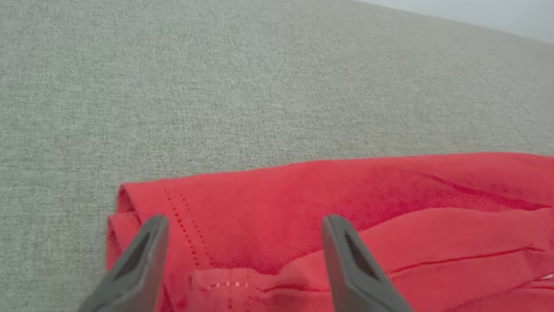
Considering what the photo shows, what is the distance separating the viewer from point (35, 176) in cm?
14.3

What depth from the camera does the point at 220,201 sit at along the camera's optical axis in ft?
0.46

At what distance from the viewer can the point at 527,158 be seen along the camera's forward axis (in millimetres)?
228

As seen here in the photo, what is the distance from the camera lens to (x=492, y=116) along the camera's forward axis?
28.0 cm

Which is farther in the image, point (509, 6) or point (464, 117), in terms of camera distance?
point (509, 6)

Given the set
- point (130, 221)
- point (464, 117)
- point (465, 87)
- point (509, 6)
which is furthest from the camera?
point (509, 6)

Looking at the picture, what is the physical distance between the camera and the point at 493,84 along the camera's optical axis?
12.58 inches

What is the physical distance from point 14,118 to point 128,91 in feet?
0.17

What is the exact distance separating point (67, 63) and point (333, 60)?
0.16m

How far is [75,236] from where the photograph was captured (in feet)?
0.44

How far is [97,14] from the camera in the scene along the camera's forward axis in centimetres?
22.5

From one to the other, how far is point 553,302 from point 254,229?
0.15 meters

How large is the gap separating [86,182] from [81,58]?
0.08 meters

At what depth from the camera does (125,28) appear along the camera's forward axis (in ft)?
0.73

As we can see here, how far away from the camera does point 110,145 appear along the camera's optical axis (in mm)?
163

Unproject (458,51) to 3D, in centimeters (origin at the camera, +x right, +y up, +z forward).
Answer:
(15.1, 8.7, 34.8)

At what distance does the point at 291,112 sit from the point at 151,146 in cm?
7.9

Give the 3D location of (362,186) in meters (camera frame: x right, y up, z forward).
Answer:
(0.036, -0.013, 0.172)

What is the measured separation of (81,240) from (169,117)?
73mm

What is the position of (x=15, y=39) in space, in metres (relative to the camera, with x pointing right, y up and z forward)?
(-0.135, 0.061, 0.191)

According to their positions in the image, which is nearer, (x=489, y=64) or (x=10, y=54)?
(x=10, y=54)

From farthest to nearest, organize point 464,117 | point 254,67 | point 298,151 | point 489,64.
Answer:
point 489,64, point 464,117, point 254,67, point 298,151

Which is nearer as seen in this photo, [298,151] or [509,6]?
[298,151]
